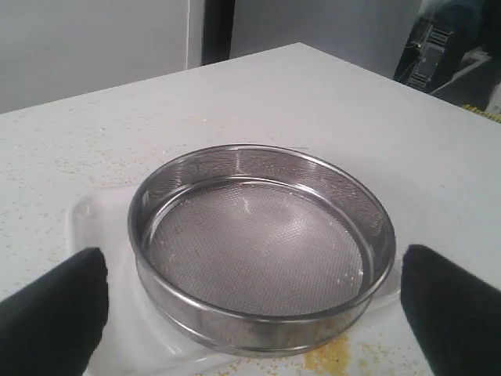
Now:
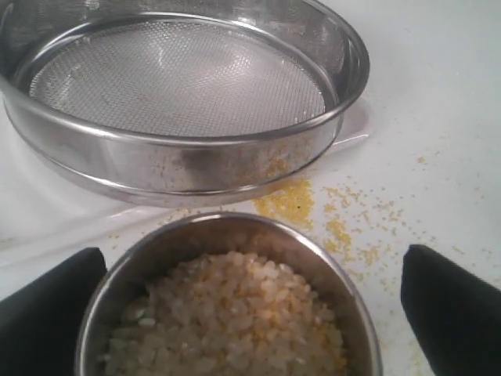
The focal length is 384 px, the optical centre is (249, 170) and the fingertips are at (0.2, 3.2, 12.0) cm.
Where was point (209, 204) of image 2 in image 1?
[269, 356]
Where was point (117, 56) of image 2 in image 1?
[207, 215]
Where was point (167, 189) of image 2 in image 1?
[239, 345]
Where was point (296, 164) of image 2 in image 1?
[335, 329]
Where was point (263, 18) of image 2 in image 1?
[318, 185]
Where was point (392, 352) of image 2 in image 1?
out of view
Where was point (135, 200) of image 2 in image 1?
[216, 349]
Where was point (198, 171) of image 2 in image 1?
[264, 336]
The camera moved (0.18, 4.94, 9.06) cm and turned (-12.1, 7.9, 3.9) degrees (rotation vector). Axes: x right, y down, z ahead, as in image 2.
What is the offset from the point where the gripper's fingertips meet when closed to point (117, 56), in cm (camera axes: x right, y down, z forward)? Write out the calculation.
Same point in image 1: (207, 215)
Lens distortion: small
With the camera's turn undone = (207, 215) rotated by (12.1, -7.9, -3.9) degrees = (153, 138)
Shift in y = 138 - 56 = 82 px
Pixels from centre = 138 - 170 = -32 px
Depth = (focal length · move down - pixels from centre · move ahead) / shift = (384 · 4.94 - (-32) · 9.06) / 82 = (1896.96 - (-289.92)) / 82 = 2186.88 / 82 = 26.7 cm
Right of the camera = (x - centre x) · depth / focal length = (117 - 249) · 26.7 / 384 = -9.2 cm
Down from the camera = (y - centre y) · depth / focal length = (56 - 170) · 26.7 / 384 = -7.9 cm
From the fingertips = (right, down, depth) - fingertips = (-9.2, -7.9, 26.7) - (0.2, 3.2, 12.0) = (-9.4, -11.1, 14.7) cm
Would the fingertips close on that exact spot? no
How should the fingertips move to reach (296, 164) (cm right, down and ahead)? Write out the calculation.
Same point in image 1: (335, 329)
Lens distortion: small
With the camera's turn undone = (335, 329) rotated by (12.1, -7.9, -3.9) degrees = (284, 234)
Shift in y = 234 - 164 = 70 px
Pixels from centre = 234 - 170 = 64 px
Depth = (focal length · move down - pixels from centre · move ahead) / shift = (384 · 4.94 - 64 · 9.06) / 70 = (1896.96 - 579.84) / 70 = 1317.12 / 70 = 18.8 cm
Right of the camera = (x - centre x) · depth / focal length = (296 - 249) · 18.8 / 384 = 2.3 cm
Down from the camera = (y - centre y) · depth / focal length = (164 - 170) · 18.8 / 384 = -0.3 cm
From the fingertips = (right, down, depth) - fingertips = (2.3, -0.3, 18.8) - (0.2, 3.2, 12.0) = (2.1, -3.5, 6.8) cm
Would the fingertips close on that exact spot? no
